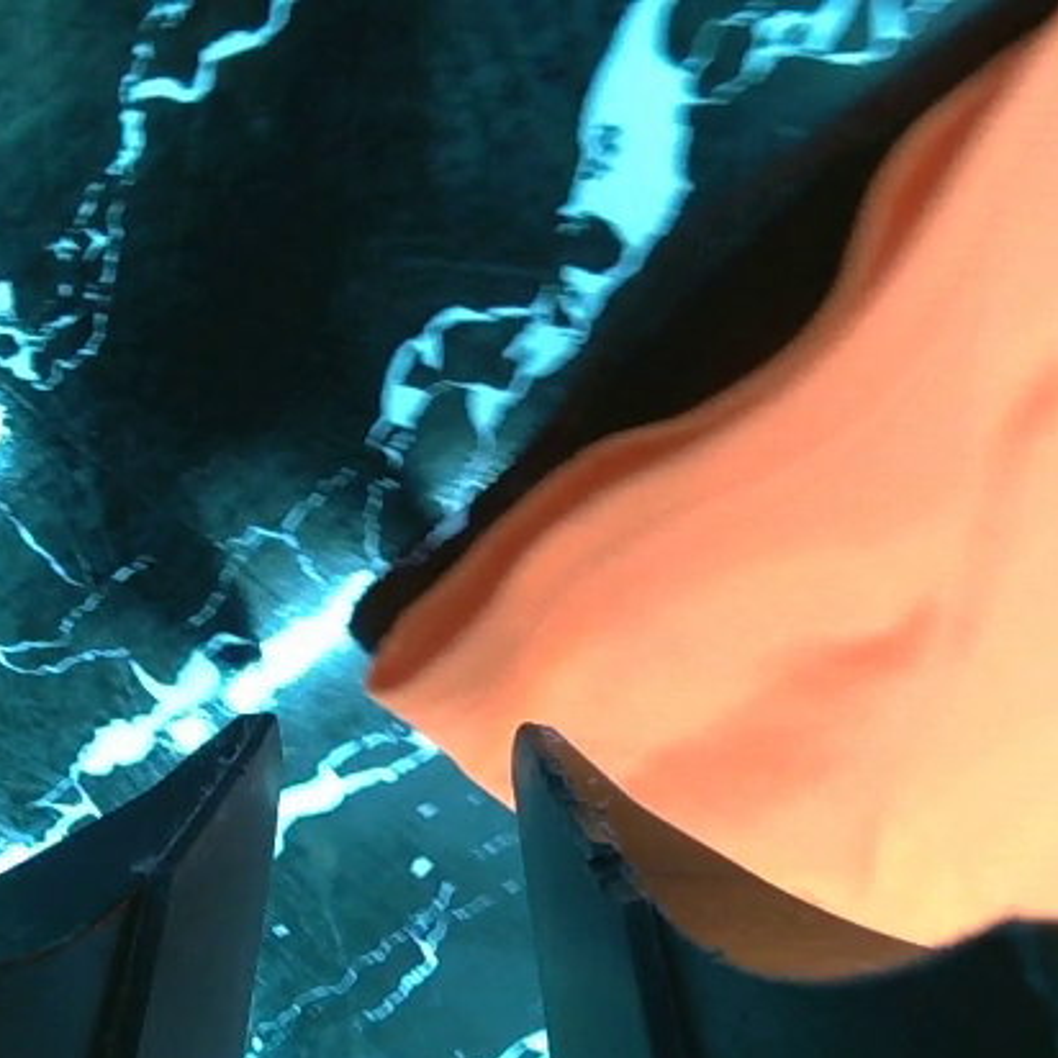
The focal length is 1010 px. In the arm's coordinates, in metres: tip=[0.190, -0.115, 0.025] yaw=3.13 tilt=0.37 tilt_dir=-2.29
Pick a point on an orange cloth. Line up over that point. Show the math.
Orange cloth: at (879, 615)
Going straight down, the gripper lands at: (373, 697)
Error right in the image ≈ 0.088 m
Error up in the image ≈ 0.006 m
Image right, in the arm's axes = (cos(yaw), sin(yaw)) = (cos(3.13), sin(3.13)) = (-1.000, 0.012)
Image up, in the arm's axes = (-sin(yaw), cos(yaw)) = (-0.012, -1.000)
Move = error right * image right + error up * image up = 0.088 * (-1.000, 0.012) + 0.006 * (-0.012, -1.000) = (-0.088, -0.005) m
Target = tip + move = (0.190, -0.115) + (-0.088, -0.005) = (0.102, -0.120) m
Length of the move = sqrt((-0.088)^2 + (-0.005)^2) = 0.088 m
Lined up already (within 0.02 m)? 0.088 >= 0.02, so no
